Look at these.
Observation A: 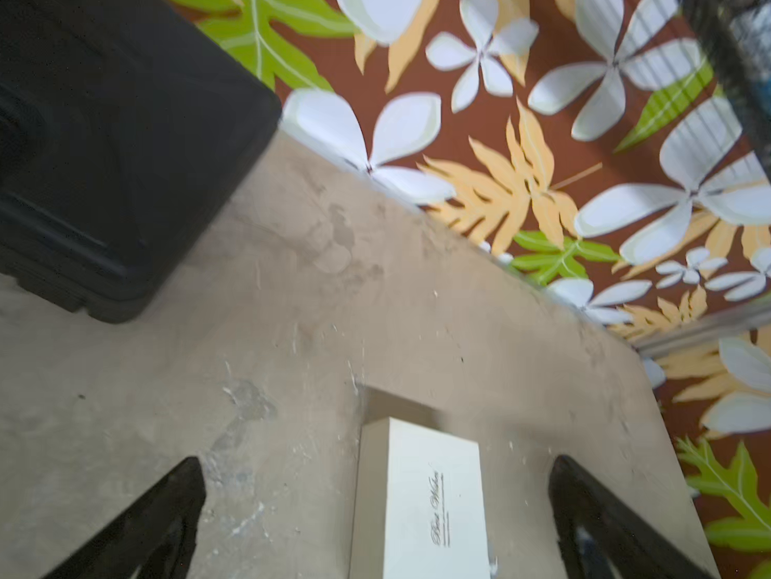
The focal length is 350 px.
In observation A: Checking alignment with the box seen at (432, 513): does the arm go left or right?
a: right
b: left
a
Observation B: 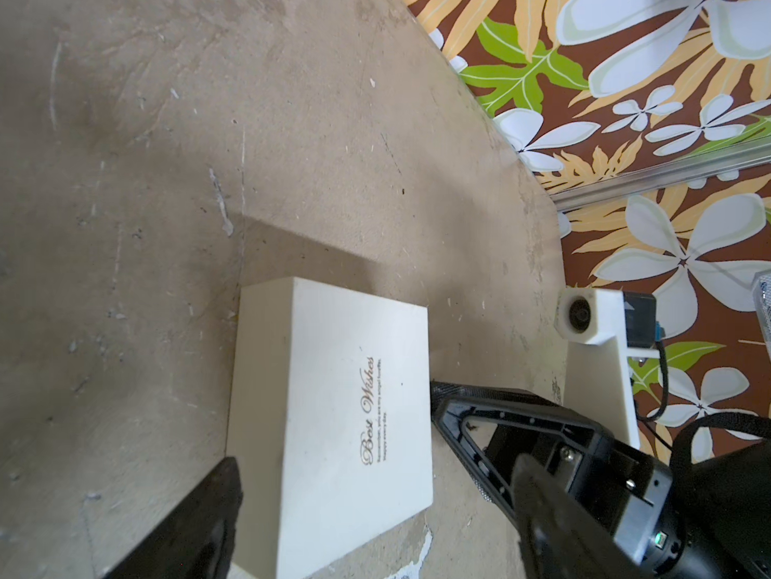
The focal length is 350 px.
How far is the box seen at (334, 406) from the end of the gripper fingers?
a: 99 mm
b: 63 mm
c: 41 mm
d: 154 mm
c
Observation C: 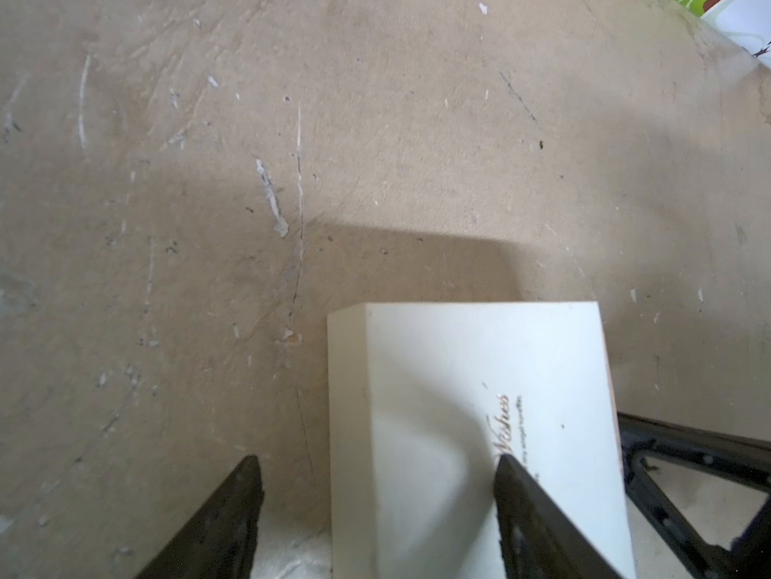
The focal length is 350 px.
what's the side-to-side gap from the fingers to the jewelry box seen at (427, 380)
right by 12 mm
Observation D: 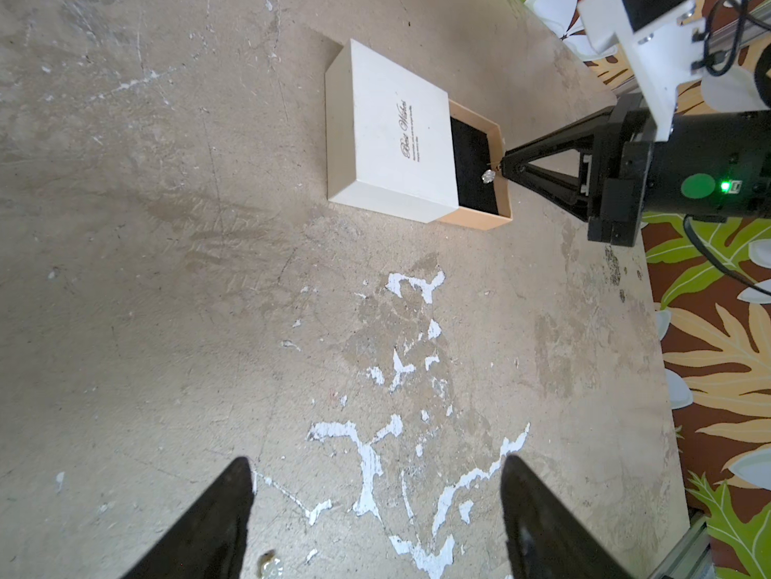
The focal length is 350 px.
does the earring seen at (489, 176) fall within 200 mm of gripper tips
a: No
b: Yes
a
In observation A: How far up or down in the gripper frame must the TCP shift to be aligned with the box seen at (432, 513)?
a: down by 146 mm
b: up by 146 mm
a
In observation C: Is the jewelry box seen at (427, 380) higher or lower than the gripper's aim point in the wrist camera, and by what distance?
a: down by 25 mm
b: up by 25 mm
b
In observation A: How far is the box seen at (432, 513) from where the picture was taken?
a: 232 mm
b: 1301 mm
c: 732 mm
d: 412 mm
a
